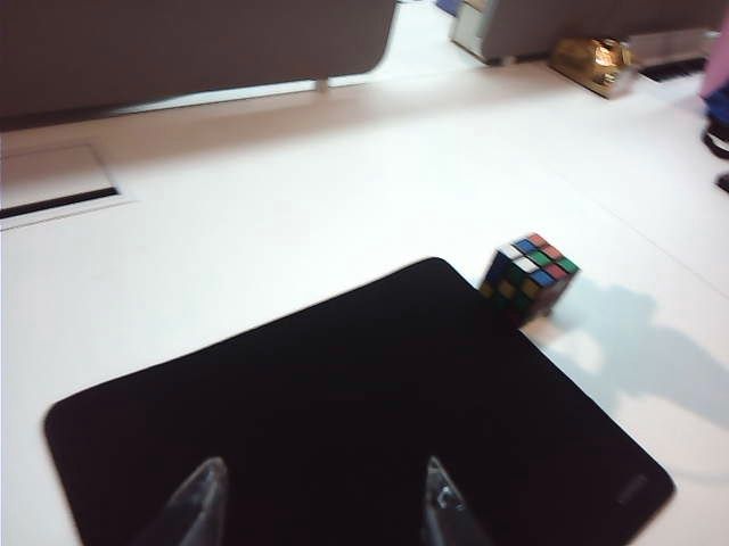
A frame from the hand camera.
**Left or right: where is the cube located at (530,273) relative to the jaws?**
Going by the photo, right.

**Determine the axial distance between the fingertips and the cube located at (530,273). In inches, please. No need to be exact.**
Something like 13 inches.

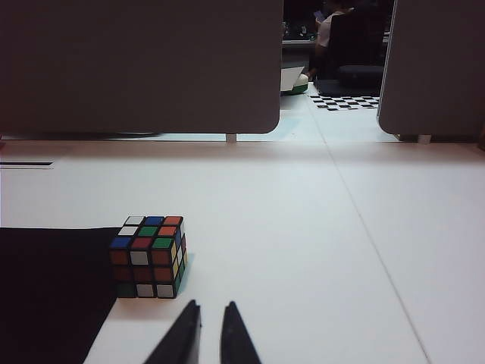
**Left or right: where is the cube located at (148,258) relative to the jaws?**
Going by the photo, left.

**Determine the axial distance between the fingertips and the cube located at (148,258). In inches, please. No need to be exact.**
Something like 6 inches.

